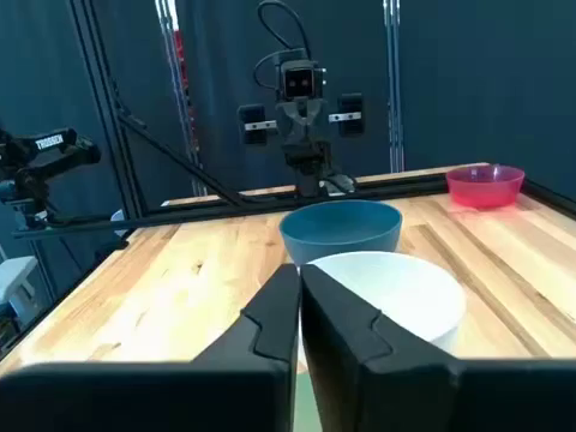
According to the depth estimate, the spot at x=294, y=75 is 57.7 cm from the camera.
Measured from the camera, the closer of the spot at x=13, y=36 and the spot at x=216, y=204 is the spot at x=216, y=204.
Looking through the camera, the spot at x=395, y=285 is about 33.8 cm away.
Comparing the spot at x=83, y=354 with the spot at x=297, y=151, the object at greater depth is the spot at x=297, y=151.
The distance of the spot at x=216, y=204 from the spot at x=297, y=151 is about 20.5 cm.
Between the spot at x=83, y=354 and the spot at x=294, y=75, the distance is 45.7 cm.
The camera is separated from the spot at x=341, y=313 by 7.5 cm.
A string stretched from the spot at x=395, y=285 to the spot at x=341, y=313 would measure 27.8 cm.
